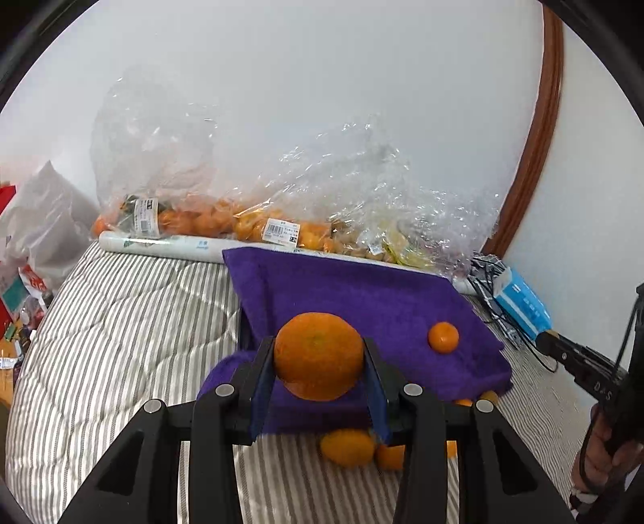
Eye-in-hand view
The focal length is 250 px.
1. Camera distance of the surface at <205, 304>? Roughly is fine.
approximately 0.26 metres
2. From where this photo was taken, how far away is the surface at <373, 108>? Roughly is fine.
approximately 0.37 metres
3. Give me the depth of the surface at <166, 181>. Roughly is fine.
approximately 0.27 metres
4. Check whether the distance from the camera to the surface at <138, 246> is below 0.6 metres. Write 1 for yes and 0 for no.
1
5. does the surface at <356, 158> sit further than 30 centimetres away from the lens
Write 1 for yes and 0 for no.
1
